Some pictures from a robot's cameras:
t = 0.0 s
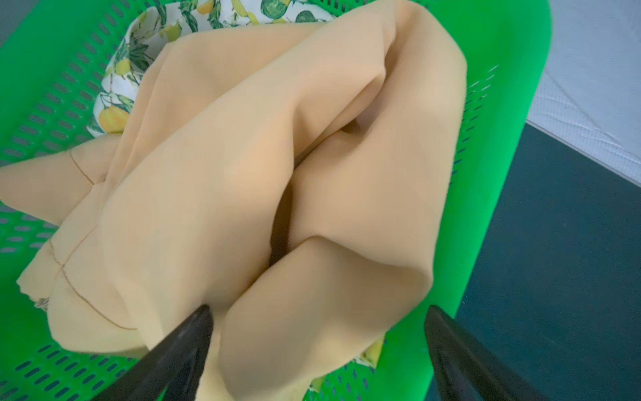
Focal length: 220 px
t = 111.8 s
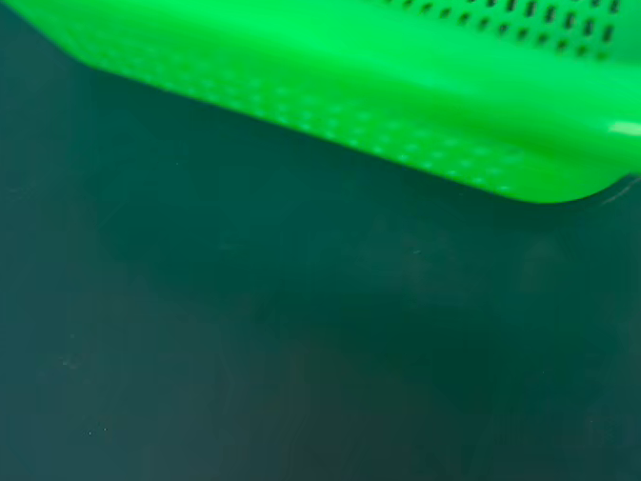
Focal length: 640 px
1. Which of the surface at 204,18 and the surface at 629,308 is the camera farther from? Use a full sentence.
Comparing the surface at 204,18 with the surface at 629,308, the object at greater depth is the surface at 629,308.
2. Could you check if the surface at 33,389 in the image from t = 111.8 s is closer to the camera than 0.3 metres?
yes
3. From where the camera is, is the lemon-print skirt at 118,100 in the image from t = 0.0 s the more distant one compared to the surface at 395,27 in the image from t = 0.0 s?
yes
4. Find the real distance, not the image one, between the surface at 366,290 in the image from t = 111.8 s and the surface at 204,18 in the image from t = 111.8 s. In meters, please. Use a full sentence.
Measured in 3D, the distance from the surface at 366,290 in the image from t = 111.8 s to the surface at 204,18 in the image from t = 111.8 s is 0.094 metres.
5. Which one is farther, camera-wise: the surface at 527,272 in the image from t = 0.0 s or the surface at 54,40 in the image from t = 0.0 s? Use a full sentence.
Between the surface at 54,40 in the image from t = 0.0 s and the surface at 527,272 in the image from t = 0.0 s, the one that lies farther from the camera is the surface at 527,272 in the image from t = 0.0 s.
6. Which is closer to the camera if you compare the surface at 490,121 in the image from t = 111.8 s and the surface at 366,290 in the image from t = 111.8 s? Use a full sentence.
For the surface at 490,121 in the image from t = 111.8 s versus the surface at 366,290 in the image from t = 111.8 s, closer to the camera is the surface at 490,121 in the image from t = 111.8 s.
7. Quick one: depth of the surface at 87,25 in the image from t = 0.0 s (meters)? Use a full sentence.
The surface at 87,25 in the image from t = 0.0 s lies at roughly 0.138 metres from the camera.
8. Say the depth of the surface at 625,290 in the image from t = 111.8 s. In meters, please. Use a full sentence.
Looking through the camera, the surface at 625,290 in the image from t = 111.8 s is about 0.167 metres away.
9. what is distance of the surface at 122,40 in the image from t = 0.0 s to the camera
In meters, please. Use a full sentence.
The surface at 122,40 in the image from t = 0.0 s is at a depth of 0.151 metres.
